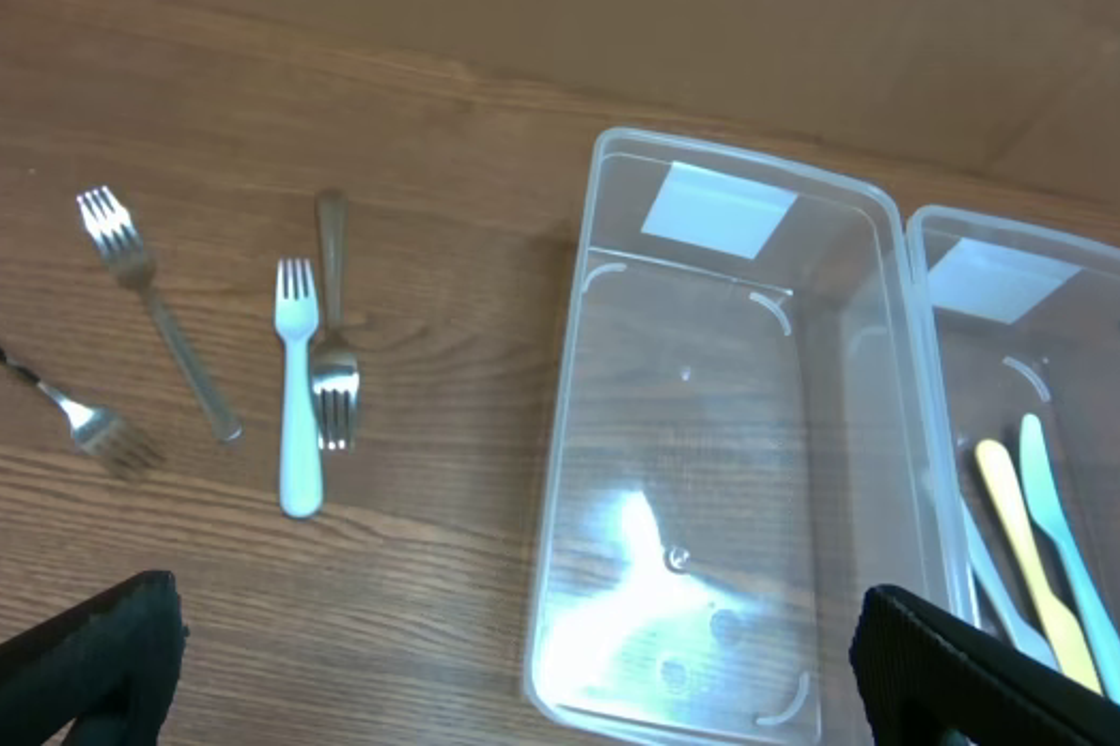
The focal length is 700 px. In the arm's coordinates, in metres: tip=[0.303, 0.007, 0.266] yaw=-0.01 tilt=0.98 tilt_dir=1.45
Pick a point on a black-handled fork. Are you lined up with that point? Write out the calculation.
Black-handled fork: at (20, 373)
Going straight down, the gripper lands at: (423, 713)
Gap right in the image: about -0.233 m
Gap up in the image: about 0.163 m
Image right, in the arm's axes = (cos(yaw), sin(yaw)) = (cos(-0.01), sin(-0.01)) = (1.000, -0.010)
Image up, in the arm's axes = (-sin(yaw), cos(yaw)) = (0.010, 1.000)
Move = gap right * image right + gap up * image up = -0.233 * (1.000, -0.010) + 0.163 * (0.010, 1.000) = (-0.231, 0.165) m
New position = tip + move = (0.303, 0.007) + (-0.231, 0.165) = (0.072, 0.172) m
Length of the move = sqrt((-0.231)^2 + 0.165^2) = 0.284 m
Lined up (within 0.02 m)? 0.284 >= 0.02, so no
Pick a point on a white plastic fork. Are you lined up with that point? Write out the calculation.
White plastic fork: at (298, 394)
Going straight down, the gripper lands at: (423, 713)
Gap right in the image: about -0.083 m
Gap up in the image: about 0.160 m
Image right, in the arm's axes = (cos(yaw), sin(yaw)) = (cos(-0.01), sin(-0.01)) = (1.000, -0.010)
Image up, in the arm's axes = (-sin(yaw), cos(yaw)) = (0.010, 1.000)
Move = gap right * image right + gap up * image up = -0.083 * (1.000, -0.010) + 0.160 * (0.010, 1.000) = (-0.081, 0.161) m
New position = tip + move = (0.303, 0.007) + (-0.081, 0.161) = (0.222, 0.168) m
Length of the move = sqrt((-0.081)^2 + 0.161^2) = 0.180 m
Lined up (within 0.02 m)? 0.180 >= 0.02, so no
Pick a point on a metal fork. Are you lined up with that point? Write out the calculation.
Metal fork: at (157, 308)
Going straight down, the gripper lands at: (423, 713)
Gap right in the image: about -0.173 m
Gap up in the image: about 0.212 m
Image right, in the arm's axes = (cos(yaw), sin(yaw)) = (cos(-0.01), sin(-0.01)) = (1.000, -0.010)
Image up, in the arm's axes = (-sin(yaw), cos(yaw)) = (0.010, 1.000)
Move = gap right * image right + gap up * image up = -0.173 * (1.000, -0.010) + 0.212 * (0.010, 1.000) = (-0.171, 0.214) m
New position = tip + move = (0.303, 0.007) + (-0.171, 0.214) = (0.132, 0.221) m
Length of the move = sqrt((-0.171)^2 + 0.214^2) = 0.274 m
Lined up (within 0.02 m)? 0.274 >= 0.02, so no
